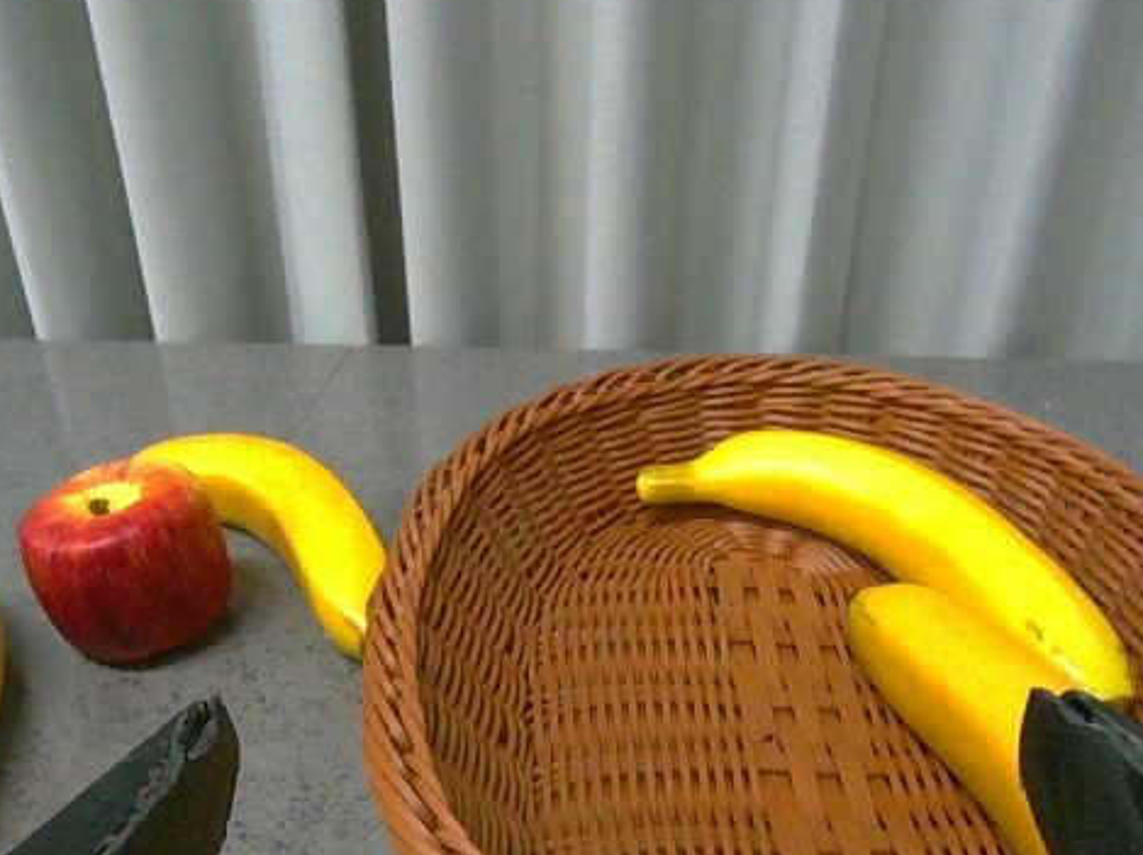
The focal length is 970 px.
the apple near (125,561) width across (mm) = 65
